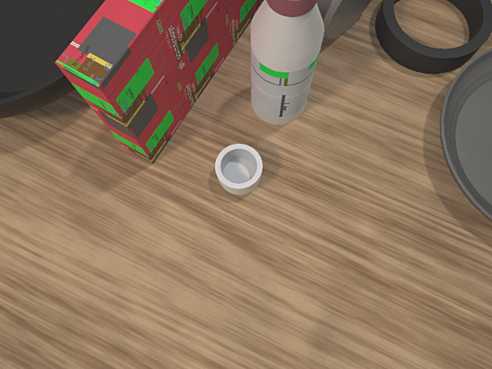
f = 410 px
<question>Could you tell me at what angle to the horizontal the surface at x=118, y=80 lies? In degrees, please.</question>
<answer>About 90 degrees.</answer>
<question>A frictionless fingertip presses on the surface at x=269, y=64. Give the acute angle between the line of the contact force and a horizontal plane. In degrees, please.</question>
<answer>About 0 degrees.</answer>
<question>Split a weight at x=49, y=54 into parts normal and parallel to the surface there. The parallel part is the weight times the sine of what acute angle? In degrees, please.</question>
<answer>About 0 degrees.</answer>
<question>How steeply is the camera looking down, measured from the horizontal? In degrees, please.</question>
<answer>About 74 degrees.</answer>
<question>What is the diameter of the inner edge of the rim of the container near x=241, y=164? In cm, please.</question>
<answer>About 3 centimeters.</answer>
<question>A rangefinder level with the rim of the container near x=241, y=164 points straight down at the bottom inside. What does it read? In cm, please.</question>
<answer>About 2 centimeters.</answer>
